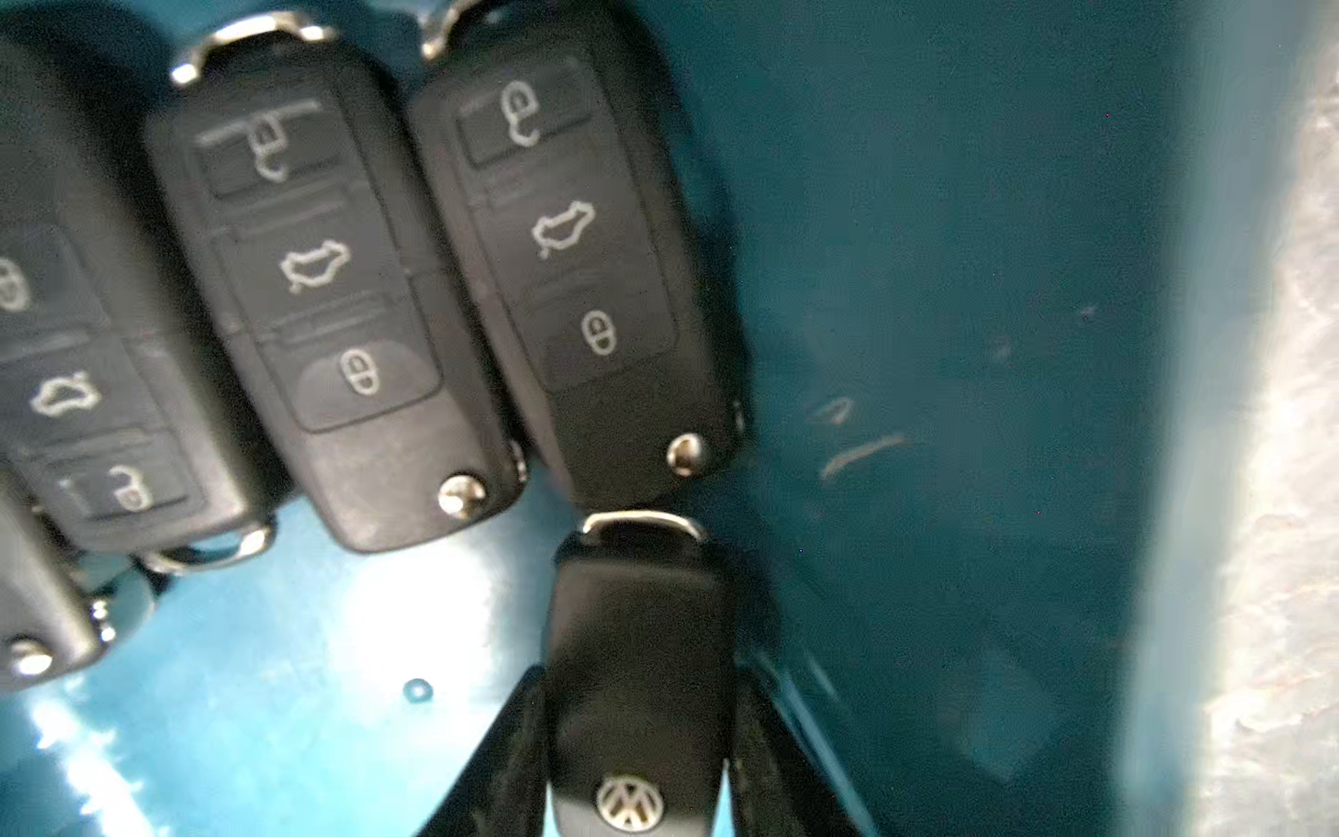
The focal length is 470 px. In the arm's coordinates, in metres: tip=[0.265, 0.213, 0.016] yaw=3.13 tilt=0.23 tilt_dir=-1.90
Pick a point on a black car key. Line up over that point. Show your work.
Black car key: at (637, 653)
Going straight down, the gripper lands at: (647, 687)
Error right in the picture ≈ -0.003 m
Error up in the picture ≈ 0.017 m
Picture right, in the arm's axes = (cos(yaw), sin(yaw)) = (cos(3.13), sin(3.13)) = (-1.000, 0.012)
Picture up, in the arm's axes = (-sin(yaw), cos(yaw)) = (-0.012, -1.000)
Move = error right · picture right + error up · picture up = -0.003 · (-1.000, 0.012) + 0.017 · (-0.012, -1.000) = (0.003, -0.017) m
New position = tip + move = (0.265, 0.213) + (0.003, -0.017) = (0.268, 0.196) m
Distance to move = √(0.003² + (-0.017)²) = 0.017 m
Lined up already (within 0.02 m)? 0.017 < 0.02, so yes
